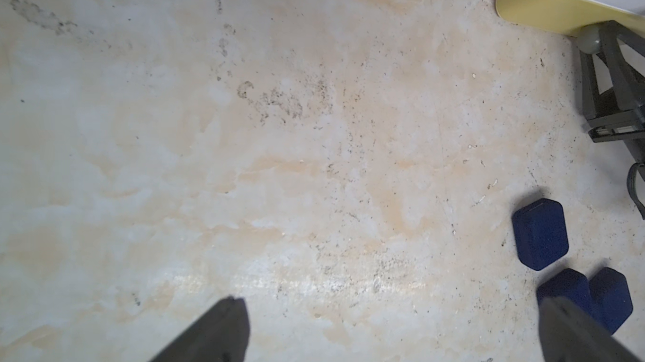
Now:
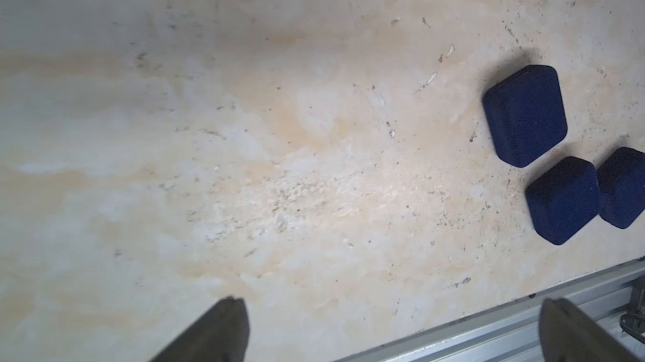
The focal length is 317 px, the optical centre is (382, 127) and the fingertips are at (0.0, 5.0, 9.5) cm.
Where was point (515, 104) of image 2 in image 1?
[535, 225]
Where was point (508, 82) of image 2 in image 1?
[530, 208]
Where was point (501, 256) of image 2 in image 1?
[516, 344]
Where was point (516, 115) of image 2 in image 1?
[536, 232]
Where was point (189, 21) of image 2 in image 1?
[359, 149]
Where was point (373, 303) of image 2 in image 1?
out of view
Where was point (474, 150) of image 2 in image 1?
[504, 252]
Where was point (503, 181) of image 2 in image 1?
[522, 280]
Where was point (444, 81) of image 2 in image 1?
[489, 201]
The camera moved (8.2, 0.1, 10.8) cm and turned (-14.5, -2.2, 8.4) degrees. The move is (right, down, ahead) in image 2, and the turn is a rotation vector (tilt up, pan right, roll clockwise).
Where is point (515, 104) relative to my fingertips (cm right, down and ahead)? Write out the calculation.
Match in image 1: (535, 225)
Lens distortion: small
Without the rotation = (535, 225) rotated by (14.5, 2.2, -8.4) degrees = (551, 120)
Disparity in x = 551 - 515 = 36 px
Pixels from centre = 551 - 382 = 169 px
Depth = (focal length · move right - pixels from centre · move ahead) / disparity = (317 · 8.2 - 169 · 10.8) / 36 = (2599.4 - 1825.2) / 36 = 774.2 / 36 = 21.5 cm
Right of the camera = (x - centre x) · depth / focal length = (515 - 382) · 21.5 / 317 = 9.0 cm
Down from the camera = (y - centre y) · depth / focal length = (104 - 127) · 21.5 / 317 = -1.6 cm
From the fingertips = (right, down, depth) - fingertips = (9.0, -1.6, 21.5) - (0.0, 5.0, 9.5) = (9.0, -6.6, 12.0) cm
If I closed now, would that point be between the fingertips? no
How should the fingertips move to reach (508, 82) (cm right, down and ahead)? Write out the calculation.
Match in image 1: (530, 208)
Lens distortion: small
Without the rotation = (530, 208) rotated by (14.5, 2.2, -8.4) degrees = (546, 104)
Disparity in x = 546 - 508 = 38 px
Pixels from centre = 546 - 382 = 164 px
Depth = (focal length · move right - pixels from centre · move ahead) / disparity = (317 · 8.2 - 164 · 10.8) / 38 = (2599.4 - 1771.2) / 38 = 828.2 / 38 = 21.8 cm
Right of the camera ≈ 8.6 cm
Down from the camera ≈ -2.9 cm
From the fingertips = (right, down, depth) - fingertips = (8.6, -2.9, 21.8) - (0.0, 5.0, 9.5) = (8.6, -7.9, 12.3) cm
If I closed now, would that point be between the fingertips? no
